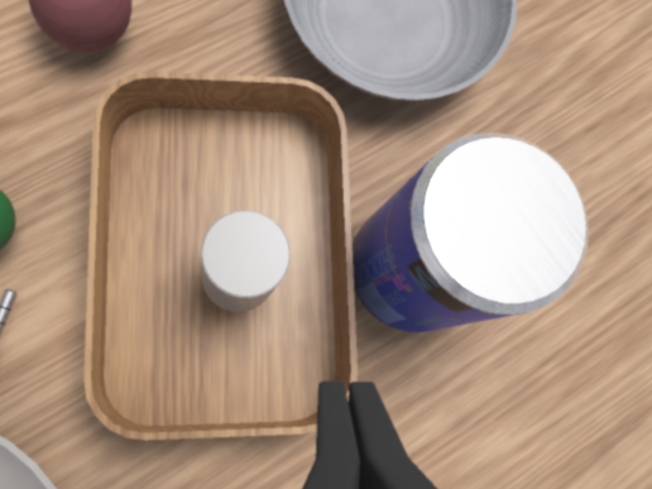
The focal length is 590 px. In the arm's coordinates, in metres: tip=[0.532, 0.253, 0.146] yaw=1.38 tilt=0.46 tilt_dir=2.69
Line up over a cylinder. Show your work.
Cylinder: at (243, 259)
Spot straight below the gripper: (266, 397)
Error right in the image ≈ -0.017 m
Error up in the image ≈ 0.061 m
Image right, in the arm's axes = (cos(yaw), sin(yaw)) = (cos(1.38), sin(1.38)) = (0.190, 0.982)
Image up, in the arm's axes = (-sin(yaw), cos(yaw)) = (-0.982, 0.190)
Move = error right * image right + error up * image up = -0.017 * (0.190, 0.982) + 0.061 * (-0.982, 0.190) = (-0.063, -0.005) m
Target = tip + move = (0.532, 0.253) + (-0.063, -0.005) = (0.469, 0.248) m
Distance to move = sqrt((-0.063)^2 + (-0.005)^2) = 0.063 m
Lined up before moving (within 0.02 m)? 0.063 >= 0.02, so no
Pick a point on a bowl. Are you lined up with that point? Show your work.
Bowl: at (403, 22)
Spot straight below the gripper: (266, 397)
Error right in the image ≈ 0.081 m
Error up in the image ≈ 0.224 m
Image right, in the arm's axes = (cos(yaw), sin(yaw)) = (cos(1.38), sin(1.38)) = (0.190, 0.982)
Image up, in the arm's axes = (-sin(yaw), cos(yaw)) = (-0.982, 0.190)
Move = error right * image right + error up * image up = 0.081 * (0.190, 0.982) + 0.224 * (-0.982, 0.190) = (-0.205, 0.122) m
Target = tip + move = (0.532, 0.253) + (-0.205, 0.122) = (0.327, 0.375) m
Distance to move = sqrt((-0.205)^2 + 0.122^2) = 0.239 m
Lined up (within 0.02 m)? 0.239 >= 0.02, so no
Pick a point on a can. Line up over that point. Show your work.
Can: at (471, 238)
Spot straight below the gripper: (266, 397)
Error right in the image ≈ 0.067 m
Error up in the image ≈ 0.064 m
Image right, in the arm's axes = (cos(yaw), sin(yaw)) = (cos(1.38), sin(1.38)) = (0.190, 0.982)
Image up, in the arm's axes = (-sin(yaw), cos(yaw)) = (-0.982, 0.190)
Move = error right * image right + error up * image up = 0.067 * (0.190, 0.982) + 0.064 * (-0.982, 0.190) = (-0.050, 0.078) m
Target = tip + move = (0.532, 0.253) + (-0.050, 0.078) = (0.482, 0.331) m
Distance to move = sqrt((-0.050)^2 + 0.078^2) = 0.093 m
Lined up before moving (within 0.02 m)? 0.093 >= 0.02, so no
